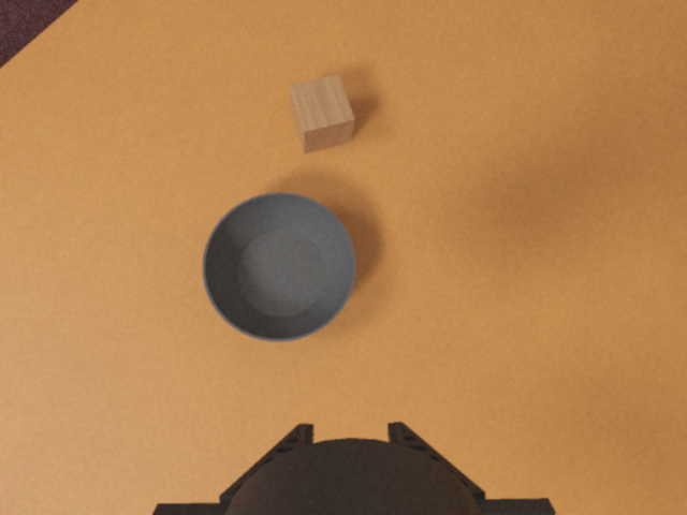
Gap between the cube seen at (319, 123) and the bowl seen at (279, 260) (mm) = 45
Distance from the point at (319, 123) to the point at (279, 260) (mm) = 100
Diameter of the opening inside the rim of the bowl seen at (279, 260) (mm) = 96
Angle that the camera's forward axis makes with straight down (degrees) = 13
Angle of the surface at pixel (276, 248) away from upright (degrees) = 90
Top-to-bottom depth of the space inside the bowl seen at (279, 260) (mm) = 30
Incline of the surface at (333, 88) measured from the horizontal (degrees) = 0
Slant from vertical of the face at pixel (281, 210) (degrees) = 33
